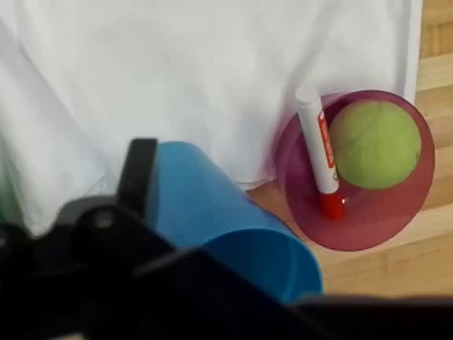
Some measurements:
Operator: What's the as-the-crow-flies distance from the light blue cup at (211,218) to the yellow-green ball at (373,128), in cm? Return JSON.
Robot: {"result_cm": 16.1}
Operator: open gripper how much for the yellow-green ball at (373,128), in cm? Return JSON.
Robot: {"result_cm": 6.3}
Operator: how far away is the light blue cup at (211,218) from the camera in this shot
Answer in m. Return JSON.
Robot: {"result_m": 0.303}
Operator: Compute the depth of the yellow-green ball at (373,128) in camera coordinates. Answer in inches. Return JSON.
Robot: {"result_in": 16.1}
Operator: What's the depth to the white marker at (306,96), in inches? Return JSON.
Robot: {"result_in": 16.0}
